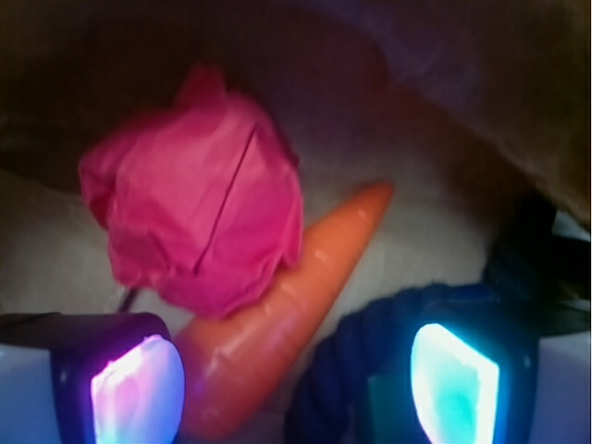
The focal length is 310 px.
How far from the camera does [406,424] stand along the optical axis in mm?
80

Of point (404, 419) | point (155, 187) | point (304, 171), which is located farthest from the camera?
point (304, 171)

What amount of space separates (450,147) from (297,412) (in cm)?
9.6

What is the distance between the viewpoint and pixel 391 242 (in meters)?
0.110

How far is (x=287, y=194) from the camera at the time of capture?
6.7cm

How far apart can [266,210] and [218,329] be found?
0.033m

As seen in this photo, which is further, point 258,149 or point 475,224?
point 475,224

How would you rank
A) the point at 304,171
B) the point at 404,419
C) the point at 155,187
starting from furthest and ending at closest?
1. the point at 304,171
2. the point at 404,419
3. the point at 155,187

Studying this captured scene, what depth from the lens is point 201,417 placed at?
72 mm

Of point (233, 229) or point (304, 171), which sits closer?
point (233, 229)

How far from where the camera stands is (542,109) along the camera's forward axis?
0.061 m

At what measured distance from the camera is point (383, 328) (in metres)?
0.090

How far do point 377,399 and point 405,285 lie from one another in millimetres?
40

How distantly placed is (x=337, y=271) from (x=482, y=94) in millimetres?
58

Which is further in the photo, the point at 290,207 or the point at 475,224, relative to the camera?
the point at 475,224

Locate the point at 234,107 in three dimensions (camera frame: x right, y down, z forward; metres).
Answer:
(-0.010, -0.024, 0.062)

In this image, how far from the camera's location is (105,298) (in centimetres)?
9.7

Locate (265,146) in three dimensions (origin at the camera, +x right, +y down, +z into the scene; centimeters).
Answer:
(-0.3, -1.7, 6.3)

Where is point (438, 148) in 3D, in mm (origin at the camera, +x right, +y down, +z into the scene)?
(53, -26, 100)

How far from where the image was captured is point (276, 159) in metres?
0.065

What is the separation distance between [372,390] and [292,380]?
25mm

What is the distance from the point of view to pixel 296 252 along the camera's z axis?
7.3 cm

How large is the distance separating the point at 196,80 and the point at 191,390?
7.3 centimetres
